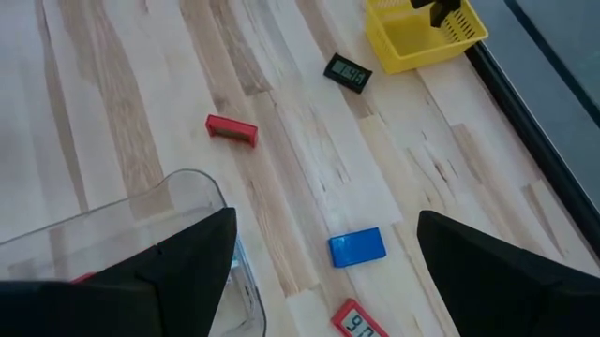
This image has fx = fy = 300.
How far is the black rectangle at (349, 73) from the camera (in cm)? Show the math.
True size ≈ 6.1 cm
Opposite edges: (328, 63), (365, 82)
Size in pixels = √((365 - 328)² + (82 - 63)²) = 42 px
Depth = focal length · true size / size in pixels = 300 · 6.1 / 42 = 43.6 cm
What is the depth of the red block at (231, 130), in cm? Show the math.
True size ≈ 6.5 cm
Opposite edges: (205, 123), (257, 137)
Size in pixels = √((257 - 205)² + (137 - 123)²) = 54 px
Depth = focal length · true size / size in pixels = 300 · 6.5 / 54 = 36.1 cm
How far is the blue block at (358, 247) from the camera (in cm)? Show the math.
True size ≈ 6.3 cm
Opposite edges: (331, 254), (382, 241)
Size in pixels = √((382 - 331)² + (254 - 241)²) = 53 px
Depth = focal length · true size / size in pixels = 300 · 6.3 / 53 = 35.7 cm
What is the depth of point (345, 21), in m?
0.48
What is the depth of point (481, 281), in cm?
7.4
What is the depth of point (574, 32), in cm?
195.8
